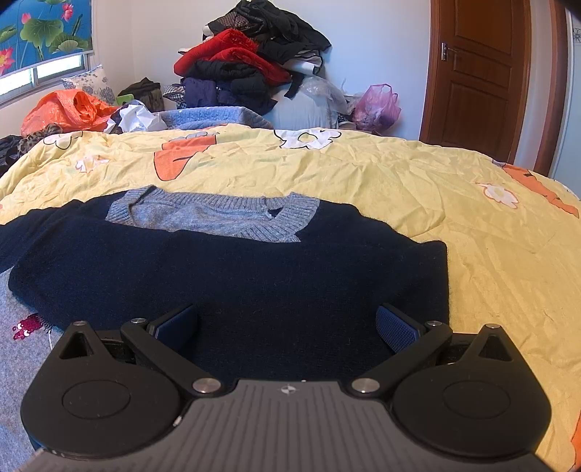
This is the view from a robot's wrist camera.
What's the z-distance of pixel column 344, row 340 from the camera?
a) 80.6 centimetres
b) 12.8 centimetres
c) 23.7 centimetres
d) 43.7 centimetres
b
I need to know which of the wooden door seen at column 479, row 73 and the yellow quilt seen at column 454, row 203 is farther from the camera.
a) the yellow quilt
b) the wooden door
b
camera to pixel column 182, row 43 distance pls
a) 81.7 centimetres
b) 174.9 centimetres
b
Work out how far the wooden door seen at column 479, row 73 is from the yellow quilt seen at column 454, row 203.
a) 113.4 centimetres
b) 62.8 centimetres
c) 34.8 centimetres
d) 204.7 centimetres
d
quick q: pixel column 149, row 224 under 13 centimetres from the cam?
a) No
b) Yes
a
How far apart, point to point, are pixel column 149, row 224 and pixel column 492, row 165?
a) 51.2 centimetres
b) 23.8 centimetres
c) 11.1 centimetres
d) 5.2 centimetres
a
